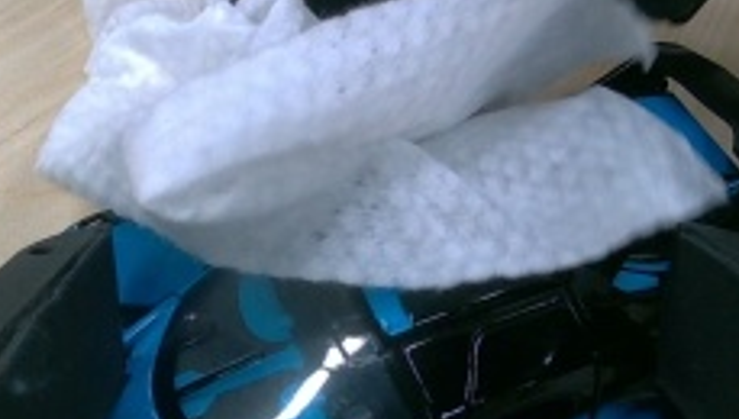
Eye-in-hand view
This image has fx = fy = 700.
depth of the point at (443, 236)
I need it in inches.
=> 3.8 in
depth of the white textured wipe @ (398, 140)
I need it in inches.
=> 3.8 in
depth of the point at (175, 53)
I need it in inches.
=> 4.5 in
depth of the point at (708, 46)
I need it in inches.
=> 8.0 in
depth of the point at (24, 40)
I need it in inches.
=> 6.4 in
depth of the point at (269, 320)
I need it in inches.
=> 4.0 in
